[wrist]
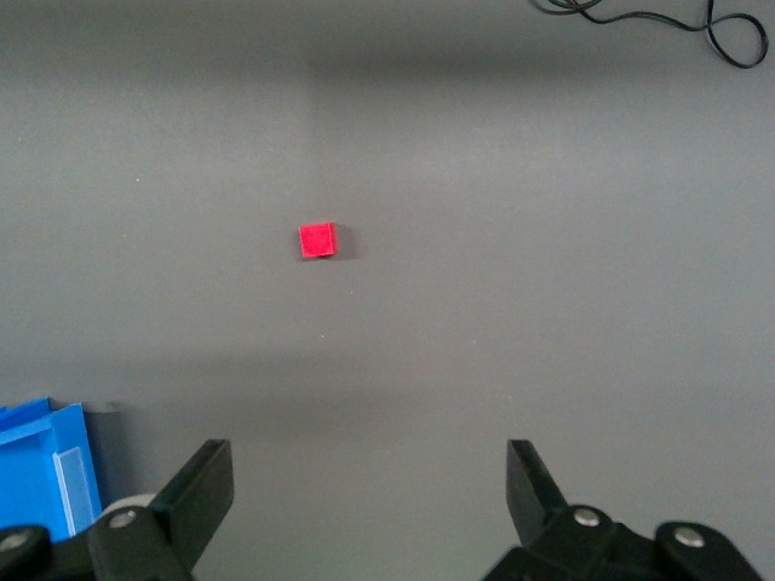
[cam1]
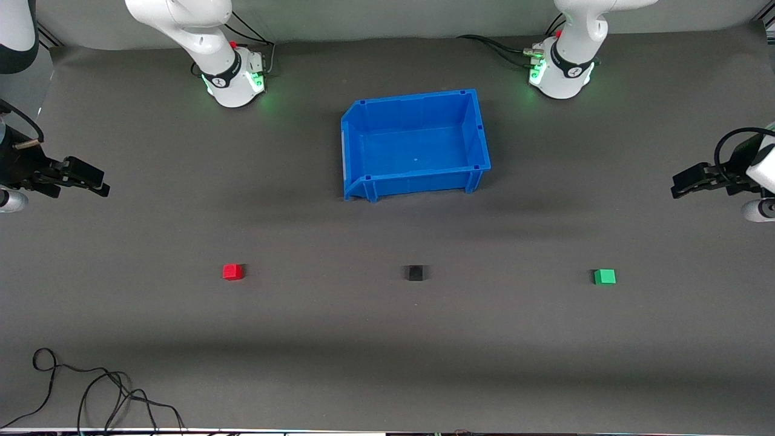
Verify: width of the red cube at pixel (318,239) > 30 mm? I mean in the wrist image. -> Yes
